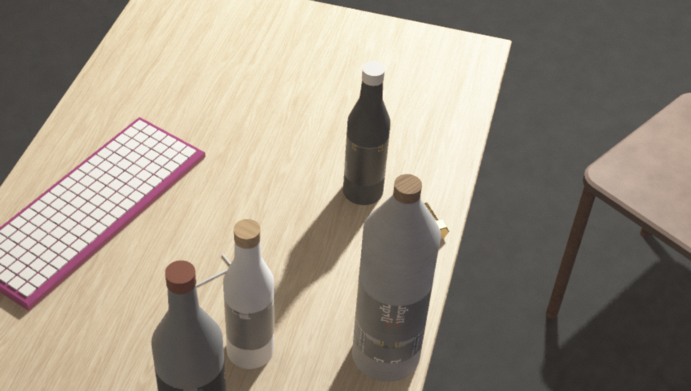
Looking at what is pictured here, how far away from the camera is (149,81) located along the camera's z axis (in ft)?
5.573

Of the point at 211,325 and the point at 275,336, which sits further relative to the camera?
the point at 275,336

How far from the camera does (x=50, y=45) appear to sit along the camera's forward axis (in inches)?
121.17

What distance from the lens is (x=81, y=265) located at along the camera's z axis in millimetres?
1430

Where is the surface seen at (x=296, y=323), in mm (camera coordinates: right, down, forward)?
(-64, 168, 1383)

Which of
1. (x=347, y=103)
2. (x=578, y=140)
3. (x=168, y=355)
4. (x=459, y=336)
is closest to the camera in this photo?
(x=168, y=355)

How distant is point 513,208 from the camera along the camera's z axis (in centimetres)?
271.7

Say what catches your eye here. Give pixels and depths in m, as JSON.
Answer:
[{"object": "bottle", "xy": [367, 140], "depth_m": 1.441}]

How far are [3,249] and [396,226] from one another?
0.586 m

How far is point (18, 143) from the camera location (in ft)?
9.160

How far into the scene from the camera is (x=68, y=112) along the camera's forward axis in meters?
1.639

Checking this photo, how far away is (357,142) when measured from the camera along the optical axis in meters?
1.450

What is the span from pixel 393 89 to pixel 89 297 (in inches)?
23.92

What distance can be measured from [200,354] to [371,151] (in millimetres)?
460

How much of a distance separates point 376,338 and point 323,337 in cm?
12.1

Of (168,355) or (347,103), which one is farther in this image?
(347,103)

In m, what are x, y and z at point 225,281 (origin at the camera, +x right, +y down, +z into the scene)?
(-0.141, 0.101, 1.241)

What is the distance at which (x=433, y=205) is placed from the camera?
1.541 meters
